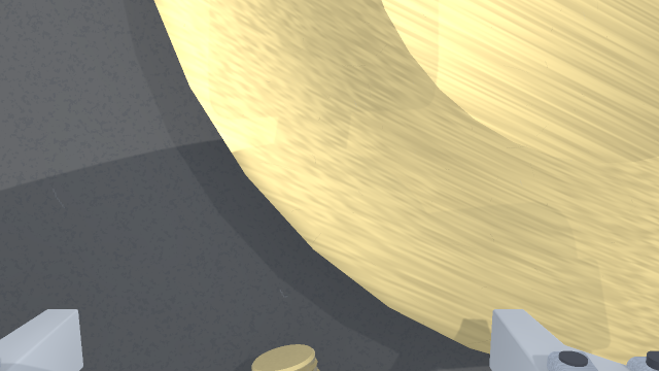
Q: If I'm looking through this camera, how far away is pixel (638, 106)?
A: 15.2 cm
Q: what is distance of pixel (287, 322) to the camera
A: 14.3 cm
Q: What's the range from the camera to pixel (467, 36)?
A: 14.4 cm
